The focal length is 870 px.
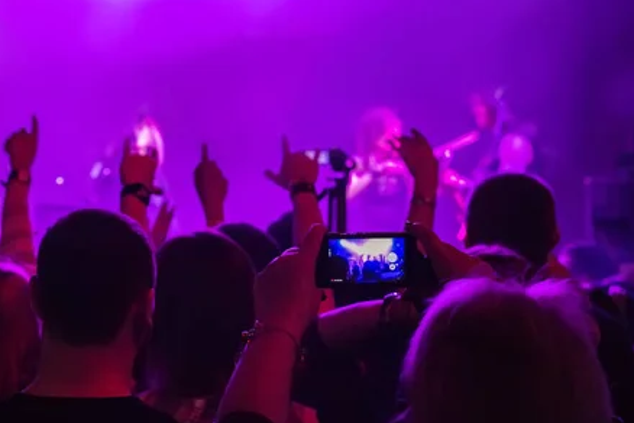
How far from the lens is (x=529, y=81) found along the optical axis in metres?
10.3

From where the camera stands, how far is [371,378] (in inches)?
71.3

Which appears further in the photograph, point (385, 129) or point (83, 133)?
point (83, 133)

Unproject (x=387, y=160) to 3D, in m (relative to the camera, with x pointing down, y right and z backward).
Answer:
(-0.49, 0.67, -8.35)

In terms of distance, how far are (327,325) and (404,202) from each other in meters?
6.79

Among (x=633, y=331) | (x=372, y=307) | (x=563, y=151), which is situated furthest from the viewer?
(x=563, y=151)

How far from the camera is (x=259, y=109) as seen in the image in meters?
11.4

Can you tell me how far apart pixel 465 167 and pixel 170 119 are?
391 cm

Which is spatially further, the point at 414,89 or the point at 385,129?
the point at 414,89

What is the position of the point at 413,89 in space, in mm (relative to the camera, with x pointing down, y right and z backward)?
(-1534, 1204, -10990)

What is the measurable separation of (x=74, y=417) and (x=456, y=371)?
2.19ft

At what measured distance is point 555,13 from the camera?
10.3m

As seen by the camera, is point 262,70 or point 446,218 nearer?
point 446,218

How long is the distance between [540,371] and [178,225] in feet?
32.4

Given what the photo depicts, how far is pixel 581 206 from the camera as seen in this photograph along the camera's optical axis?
9.62m

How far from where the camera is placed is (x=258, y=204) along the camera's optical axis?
36.5 feet

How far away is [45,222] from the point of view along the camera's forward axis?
8377 mm

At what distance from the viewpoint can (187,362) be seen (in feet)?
5.83

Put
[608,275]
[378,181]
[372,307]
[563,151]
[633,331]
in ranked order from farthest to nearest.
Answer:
1. [563,151]
2. [378,181]
3. [608,275]
4. [633,331]
5. [372,307]

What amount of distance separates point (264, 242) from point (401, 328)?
1.02 m

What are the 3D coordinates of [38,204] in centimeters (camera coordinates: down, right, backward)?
(-6, -273, -838)

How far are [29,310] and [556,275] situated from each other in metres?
1.32

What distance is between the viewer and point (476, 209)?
7.36ft
